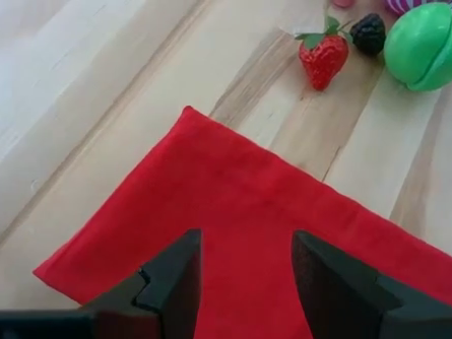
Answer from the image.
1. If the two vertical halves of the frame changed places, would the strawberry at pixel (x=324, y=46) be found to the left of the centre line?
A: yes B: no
A
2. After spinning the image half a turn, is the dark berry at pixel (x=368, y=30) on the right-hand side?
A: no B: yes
A
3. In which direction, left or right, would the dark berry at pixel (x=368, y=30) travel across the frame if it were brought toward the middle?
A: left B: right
A
